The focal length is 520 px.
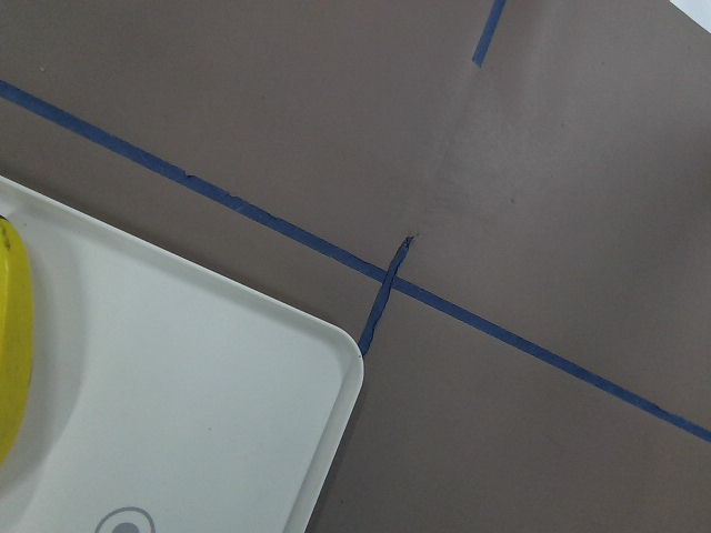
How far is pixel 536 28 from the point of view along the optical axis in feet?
1.533

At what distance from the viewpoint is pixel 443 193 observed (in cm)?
42.1

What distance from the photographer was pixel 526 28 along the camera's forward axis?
1.521 ft

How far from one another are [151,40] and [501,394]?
1.227ft

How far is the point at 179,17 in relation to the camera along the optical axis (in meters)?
0.363

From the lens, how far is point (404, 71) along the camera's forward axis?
41.9 centimetres

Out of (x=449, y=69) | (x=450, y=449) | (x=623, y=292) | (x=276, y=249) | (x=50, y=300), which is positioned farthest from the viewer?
(x=623, y=292)

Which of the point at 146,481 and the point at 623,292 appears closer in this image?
the point at 146,481

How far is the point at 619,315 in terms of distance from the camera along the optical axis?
470mm

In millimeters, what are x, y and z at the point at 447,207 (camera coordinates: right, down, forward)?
(74, -51, 421)

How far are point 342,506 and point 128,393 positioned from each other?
169 mm

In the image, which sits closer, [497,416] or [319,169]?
[319,169]

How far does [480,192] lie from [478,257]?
0.179 feet

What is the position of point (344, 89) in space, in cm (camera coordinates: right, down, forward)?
(-0.9, -14.0, 40.0)

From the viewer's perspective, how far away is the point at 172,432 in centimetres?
33.7

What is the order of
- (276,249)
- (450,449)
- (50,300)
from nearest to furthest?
1. (50,300)
2. (276,249)
3. (450,449)

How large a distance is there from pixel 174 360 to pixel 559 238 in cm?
33.2

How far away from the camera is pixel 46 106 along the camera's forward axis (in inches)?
13.00

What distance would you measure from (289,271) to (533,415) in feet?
0.780

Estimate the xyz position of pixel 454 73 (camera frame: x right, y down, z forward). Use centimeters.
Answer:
(8.3, -16.5, 43.4)

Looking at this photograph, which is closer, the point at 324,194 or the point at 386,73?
the point at 324,194

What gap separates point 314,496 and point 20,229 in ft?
0.851

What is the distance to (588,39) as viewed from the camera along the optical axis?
0.487m
